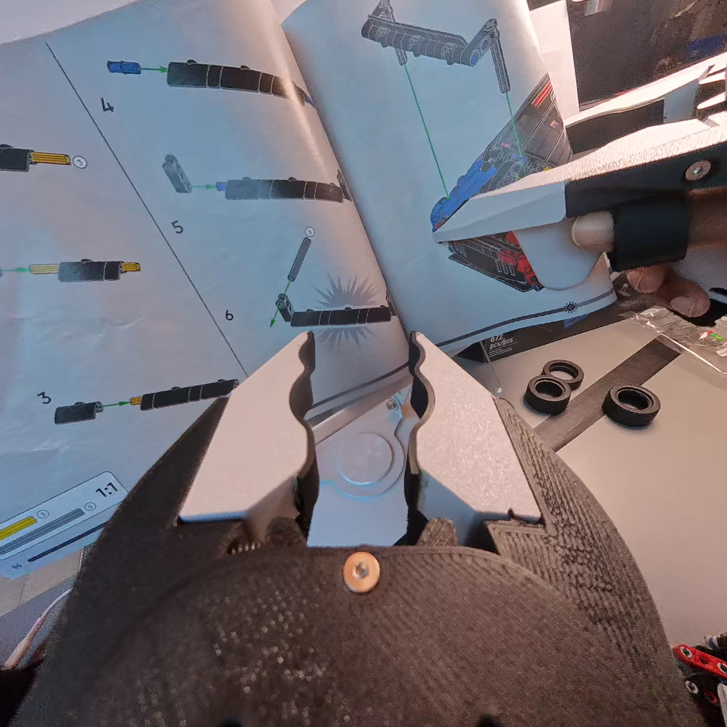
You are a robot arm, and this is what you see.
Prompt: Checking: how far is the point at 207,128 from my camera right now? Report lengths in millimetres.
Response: roughly 134 mm

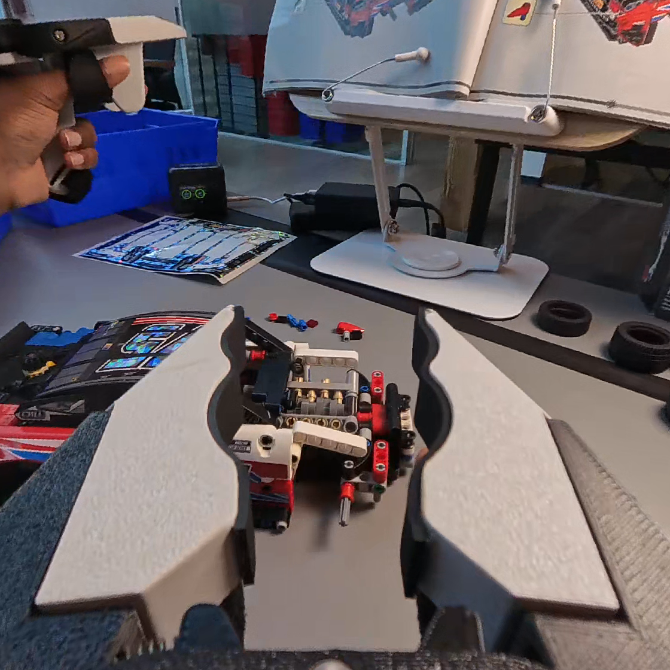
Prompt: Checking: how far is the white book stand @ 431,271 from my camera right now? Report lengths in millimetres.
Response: roughly 500 mm

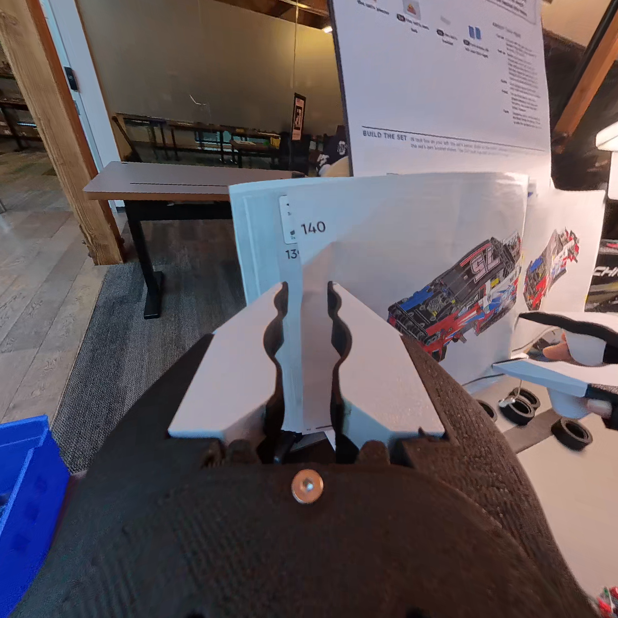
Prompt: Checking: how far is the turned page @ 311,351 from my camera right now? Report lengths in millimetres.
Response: roughly 185 mm

